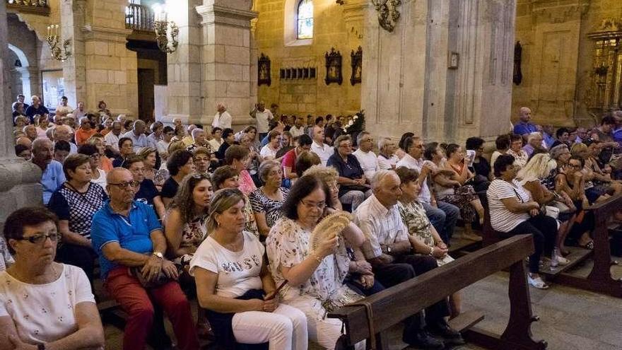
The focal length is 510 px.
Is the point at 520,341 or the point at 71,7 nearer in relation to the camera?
the point at 520,341

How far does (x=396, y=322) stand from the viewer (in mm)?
2547

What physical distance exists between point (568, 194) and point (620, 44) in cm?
703

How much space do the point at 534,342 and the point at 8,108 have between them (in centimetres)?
411

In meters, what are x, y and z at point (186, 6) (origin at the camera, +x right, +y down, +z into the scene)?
(-2.33, -3.16, 9.62)

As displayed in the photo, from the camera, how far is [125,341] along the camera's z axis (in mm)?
2805

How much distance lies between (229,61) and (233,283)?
7.53m

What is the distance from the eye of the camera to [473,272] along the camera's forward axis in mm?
3137

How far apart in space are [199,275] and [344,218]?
0.82 meters

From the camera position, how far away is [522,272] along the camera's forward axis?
3629 mm

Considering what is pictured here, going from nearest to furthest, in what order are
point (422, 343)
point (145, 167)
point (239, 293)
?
point (239, 293) → point (422, 343) → point (145, 167)

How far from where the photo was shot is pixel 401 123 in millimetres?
7863

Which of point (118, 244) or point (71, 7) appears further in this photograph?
point (71, 7)

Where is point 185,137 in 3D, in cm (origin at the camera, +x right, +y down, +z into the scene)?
(-193, -58, 787)

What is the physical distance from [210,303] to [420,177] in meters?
3.15

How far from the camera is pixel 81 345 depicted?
2.26m

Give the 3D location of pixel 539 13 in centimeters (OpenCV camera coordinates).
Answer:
(534, -376, 1194)

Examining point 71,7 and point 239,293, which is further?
point 71,7

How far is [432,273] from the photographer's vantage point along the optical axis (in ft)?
9.36

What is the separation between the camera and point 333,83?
1567cm

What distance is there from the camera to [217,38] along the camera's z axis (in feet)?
30.9

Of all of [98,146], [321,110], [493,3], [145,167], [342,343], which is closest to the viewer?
[342,343]

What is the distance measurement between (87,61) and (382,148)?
31.0ft
